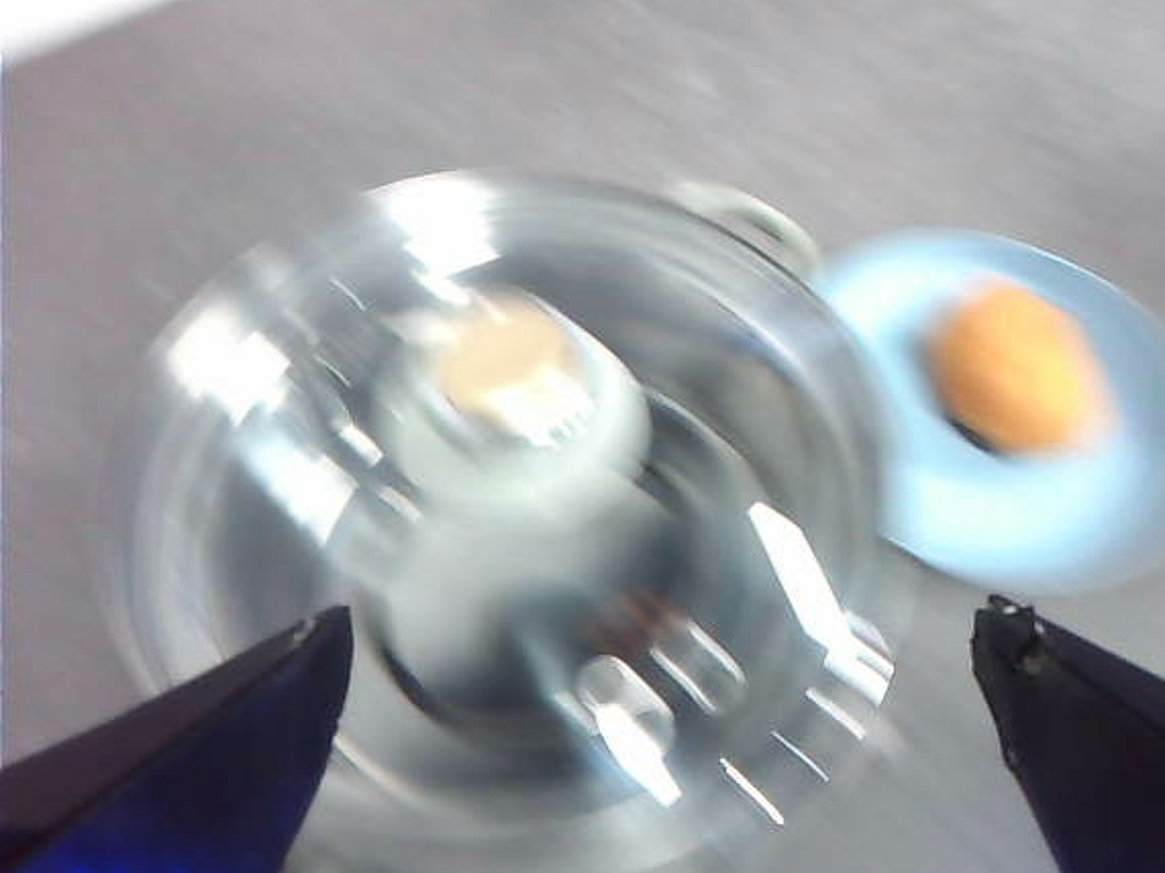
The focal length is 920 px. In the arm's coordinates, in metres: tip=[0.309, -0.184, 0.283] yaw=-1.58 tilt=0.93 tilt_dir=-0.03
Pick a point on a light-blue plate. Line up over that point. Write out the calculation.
Light-blue plate: at (1057, 523)
Going straight down, the gripper lands at: (656, 825)
Error right in the image ≈ 0.191 m
Error up in the image ≈ 0.156 m
Image right, in the arm's axes = (cos(yaw), sin(yaw)) = (cos(-1.58), sin(-1.58)) = (-0.009, -1.000)
Image up, in the arm's axes = (-sin(yaw), cos(yaw)) = (1.000, -0.009)
Move = error right × image right + error up × image up = 0.191 × (-0.009, -1.000) + 0.156 × (1.000, -0.009) = (0.154, -0.192) m
Goal = tip + move = (0.309, -0.184) + (0.154, -0.192) = (0.463, -0.376) m
Distance to move = √(0.154² + (-0.192)²) = 0.246 m
Lined up already (within 0.02 m)? 0.246 ≥ 0.02, so no
